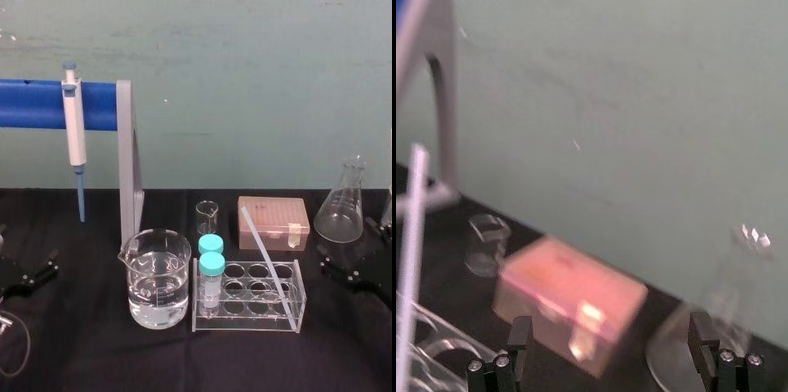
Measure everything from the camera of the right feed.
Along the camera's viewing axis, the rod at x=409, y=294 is 197 mm out.
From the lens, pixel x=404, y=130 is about 936 mm away.
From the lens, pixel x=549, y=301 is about 329 mm away.
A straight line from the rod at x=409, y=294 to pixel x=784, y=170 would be 608 mm long.
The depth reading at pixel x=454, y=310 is 357 mm.
